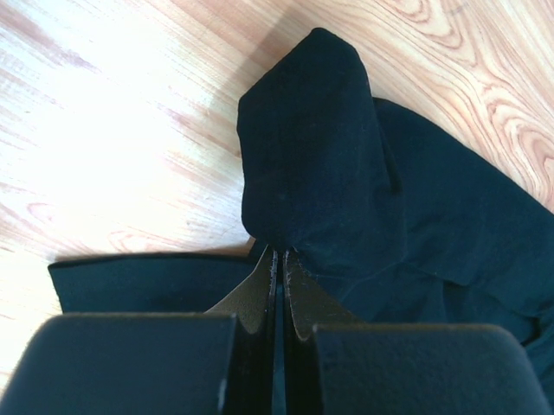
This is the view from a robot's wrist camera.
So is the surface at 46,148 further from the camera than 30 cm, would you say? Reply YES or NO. NO.
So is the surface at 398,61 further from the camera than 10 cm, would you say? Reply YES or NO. YES.
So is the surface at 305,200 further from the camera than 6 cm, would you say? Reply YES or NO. YES.
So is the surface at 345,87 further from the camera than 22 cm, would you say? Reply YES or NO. NO.
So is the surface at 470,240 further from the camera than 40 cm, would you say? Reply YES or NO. NO.
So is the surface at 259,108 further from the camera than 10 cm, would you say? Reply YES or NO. YES.
